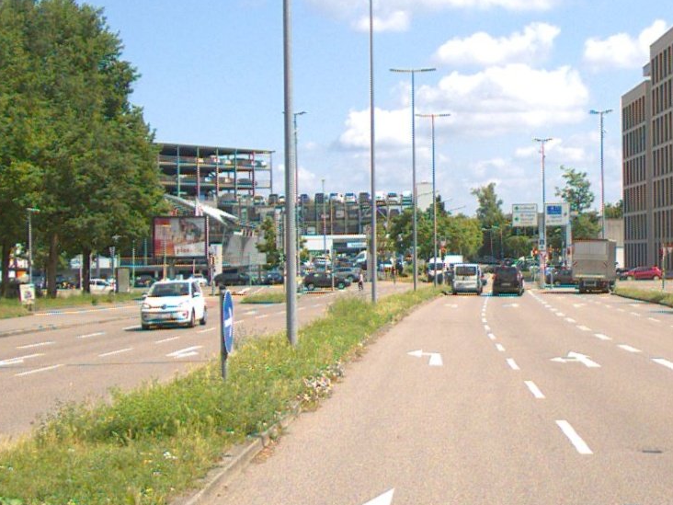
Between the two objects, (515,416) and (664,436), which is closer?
(664,436)

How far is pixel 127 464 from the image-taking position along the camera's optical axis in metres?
10.8

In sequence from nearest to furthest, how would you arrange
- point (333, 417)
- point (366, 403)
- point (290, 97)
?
point (333, 417) < point (366, 403) < point (290, 97)

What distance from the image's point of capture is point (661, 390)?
20311 millimetres

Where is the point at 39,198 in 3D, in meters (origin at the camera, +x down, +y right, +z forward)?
(-2.54, -14.61, 75.38)

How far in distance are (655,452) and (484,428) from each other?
235cm

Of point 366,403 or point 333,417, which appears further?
point 366,403

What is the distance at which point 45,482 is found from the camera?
10254mm

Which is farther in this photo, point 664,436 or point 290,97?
point 290,97

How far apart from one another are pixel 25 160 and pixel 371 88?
20971mm

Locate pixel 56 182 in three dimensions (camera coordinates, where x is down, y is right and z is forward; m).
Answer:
(-3.34, -14.00, 76.29)

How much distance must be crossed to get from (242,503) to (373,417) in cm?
621

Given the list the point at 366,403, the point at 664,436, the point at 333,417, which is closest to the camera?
the point at 664,436

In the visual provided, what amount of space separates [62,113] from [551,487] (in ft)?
231

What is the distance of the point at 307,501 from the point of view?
33.9 feet

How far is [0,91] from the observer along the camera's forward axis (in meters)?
76.6

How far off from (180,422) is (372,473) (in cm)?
174

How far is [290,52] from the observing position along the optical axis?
26.3 meters

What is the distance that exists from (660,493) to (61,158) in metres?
66.3

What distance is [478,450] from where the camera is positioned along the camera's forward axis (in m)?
13.3

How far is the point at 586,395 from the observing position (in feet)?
64.0

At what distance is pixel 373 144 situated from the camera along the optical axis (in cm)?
5358

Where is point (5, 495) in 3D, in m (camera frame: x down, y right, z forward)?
(1.45, -2.06, 9.51)
